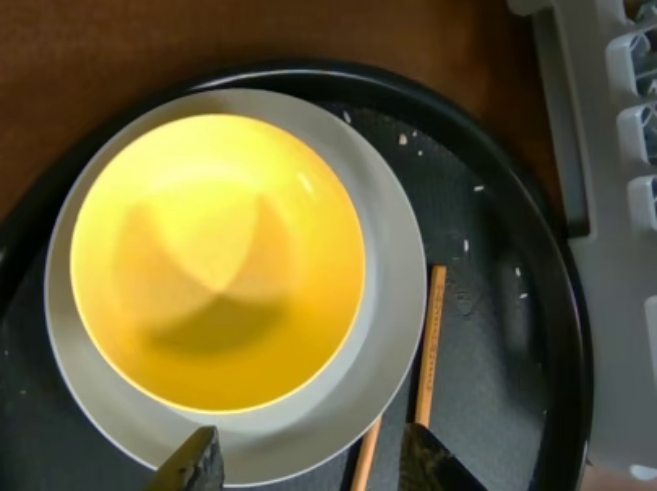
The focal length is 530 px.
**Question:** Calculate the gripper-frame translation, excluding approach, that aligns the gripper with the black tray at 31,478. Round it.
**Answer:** Left 12 cm, then down 11 cm

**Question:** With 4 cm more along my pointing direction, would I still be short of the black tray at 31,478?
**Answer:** Yes

